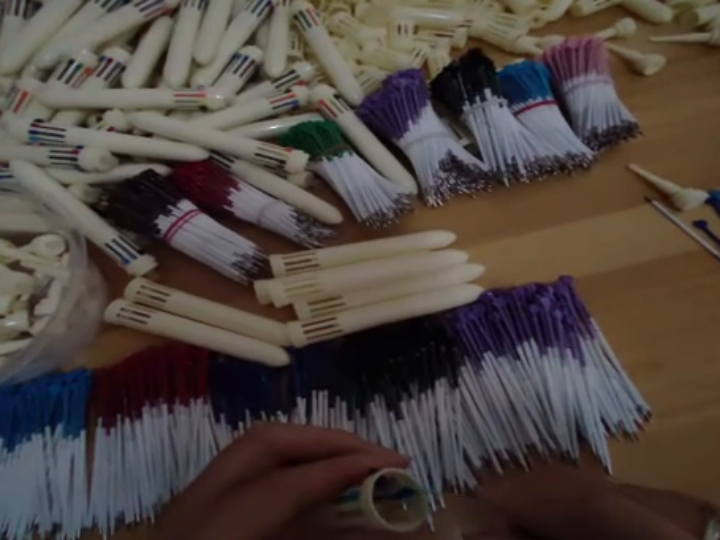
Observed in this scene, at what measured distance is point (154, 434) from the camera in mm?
279

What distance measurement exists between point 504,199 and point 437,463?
0.705ft

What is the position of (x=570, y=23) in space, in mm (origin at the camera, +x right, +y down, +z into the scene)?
(186, -290, 433)

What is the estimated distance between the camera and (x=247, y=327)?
29.3 cm

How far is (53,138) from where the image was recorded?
29.0 centimetres

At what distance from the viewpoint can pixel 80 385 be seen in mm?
290

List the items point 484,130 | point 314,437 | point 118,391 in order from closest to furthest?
1. point 314,437
2. point 118,391
3. point 484,130

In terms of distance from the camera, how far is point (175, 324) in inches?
11.67

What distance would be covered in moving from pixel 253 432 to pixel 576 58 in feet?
1.211

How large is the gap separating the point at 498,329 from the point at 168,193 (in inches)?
8.88

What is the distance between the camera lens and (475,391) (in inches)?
11.38

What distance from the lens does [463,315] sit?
11.84 inches

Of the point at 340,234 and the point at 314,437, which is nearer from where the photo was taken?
the point at 314,437

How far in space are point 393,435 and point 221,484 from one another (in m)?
0.117

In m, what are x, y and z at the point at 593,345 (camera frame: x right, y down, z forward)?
(0.126, 0.053, 0.294)

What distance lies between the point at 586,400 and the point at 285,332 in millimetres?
166

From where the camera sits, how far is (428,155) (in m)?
0.318

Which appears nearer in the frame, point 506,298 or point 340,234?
point 506,298

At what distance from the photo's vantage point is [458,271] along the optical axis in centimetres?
30.4

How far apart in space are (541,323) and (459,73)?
21.3 cm

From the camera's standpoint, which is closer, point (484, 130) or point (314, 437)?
point (314, 437)

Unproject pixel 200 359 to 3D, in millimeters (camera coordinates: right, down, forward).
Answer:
(-95, 69, 296)

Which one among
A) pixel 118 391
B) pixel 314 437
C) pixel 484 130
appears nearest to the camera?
pixel 314 437
